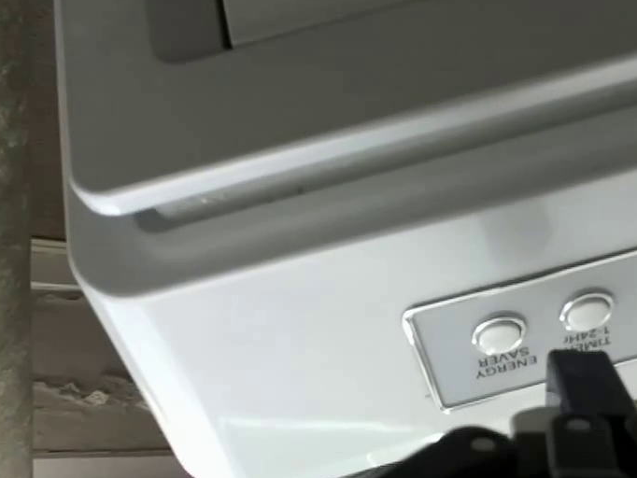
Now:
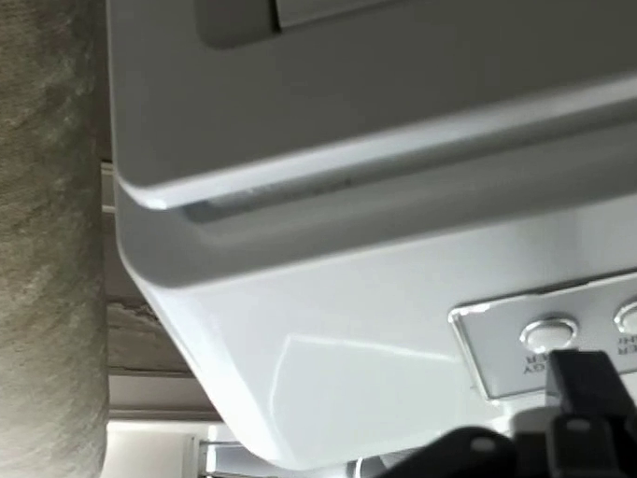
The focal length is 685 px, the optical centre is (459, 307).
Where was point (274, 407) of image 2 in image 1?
[227, 427]
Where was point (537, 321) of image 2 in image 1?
[487, 321]
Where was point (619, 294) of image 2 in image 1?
[563, 290]
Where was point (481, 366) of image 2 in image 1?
[434, 372]
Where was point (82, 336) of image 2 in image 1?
[7, 405]
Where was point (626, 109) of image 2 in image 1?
[558, 111]
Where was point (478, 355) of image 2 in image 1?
[431, 360]
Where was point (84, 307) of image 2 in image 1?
[10, 373]
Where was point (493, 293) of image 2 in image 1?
[445, 293]
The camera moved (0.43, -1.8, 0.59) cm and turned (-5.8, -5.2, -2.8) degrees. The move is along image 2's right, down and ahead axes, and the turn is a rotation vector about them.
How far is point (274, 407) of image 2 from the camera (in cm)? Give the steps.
Same point in image 1: (227, 427)
Lens distortion: small
With the camera's turn undone = (227, 427) rotated by (5.8, 5.2, 2.8) degrees = (293, 345)
Disparity in y = 345 - 407 = -62 px
Pixels from centre = 345 - 307 = 38 px
Depth = (focal length * move down - pixels from centre * move ahead) / disparity = (685 * (-1.8) - 38 * 0.59) / (-62) = (-1233 - 22.42) / (-62) = -1255.42 / (-62) = 20.2 cm
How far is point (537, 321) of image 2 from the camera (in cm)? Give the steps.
Same point in image 1: (487, 321)
Lens distortion: small
With the camera's turn undone = (487, 321) rotated by (5.8, 5.2, 2.8) degrees = (551, 254)
Disparity in y = 254 - 321 = -67 px
Pixels from centre = 254 - 307 = -53 px
Depth = (focal length * move down - pixels from centre * move ahead) / disparity = (685 * (-1.8) - (-53) * 0.59) / (-67) = (-1233 - (-31.27)) / (-67) = -1201.73 / (-67) = 17.9 cm
